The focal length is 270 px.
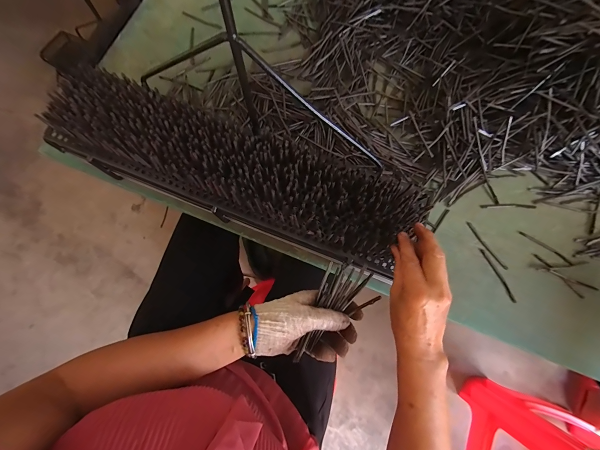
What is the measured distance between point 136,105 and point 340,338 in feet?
1.45

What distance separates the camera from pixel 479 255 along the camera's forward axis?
1.499ft

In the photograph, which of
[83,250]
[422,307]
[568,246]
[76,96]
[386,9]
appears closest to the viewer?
[422,307]

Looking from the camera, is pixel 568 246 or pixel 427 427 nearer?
pixel 427 427

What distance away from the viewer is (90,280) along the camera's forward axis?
103.7 cm

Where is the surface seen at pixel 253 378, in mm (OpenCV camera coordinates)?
(-70, 232, 401)

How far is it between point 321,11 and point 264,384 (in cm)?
73.9

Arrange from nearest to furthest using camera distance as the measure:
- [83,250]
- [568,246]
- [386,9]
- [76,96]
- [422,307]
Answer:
[422,307] → [76,96] → [568,246] → [386,9] → [83,250]

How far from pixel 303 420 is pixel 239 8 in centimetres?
80.8

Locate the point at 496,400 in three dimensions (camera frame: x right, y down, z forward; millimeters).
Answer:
(643, 574, 869)

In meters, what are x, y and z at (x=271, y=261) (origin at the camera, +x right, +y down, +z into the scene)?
(-0.109, 0.140, 1.021)

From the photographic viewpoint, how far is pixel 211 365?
0.32 m

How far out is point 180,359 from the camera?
304mm

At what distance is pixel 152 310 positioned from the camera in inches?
20.37

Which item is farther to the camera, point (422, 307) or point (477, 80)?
point (477, 80)

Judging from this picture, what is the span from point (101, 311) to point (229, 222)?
947 mm

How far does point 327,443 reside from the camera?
3.063ft

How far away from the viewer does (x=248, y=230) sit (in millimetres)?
469

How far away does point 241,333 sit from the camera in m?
0.31

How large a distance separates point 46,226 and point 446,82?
148.6cm

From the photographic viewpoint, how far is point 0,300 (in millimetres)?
1059

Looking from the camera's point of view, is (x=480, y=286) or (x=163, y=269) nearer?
(x=480, y=286)

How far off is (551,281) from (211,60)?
2.497 feet
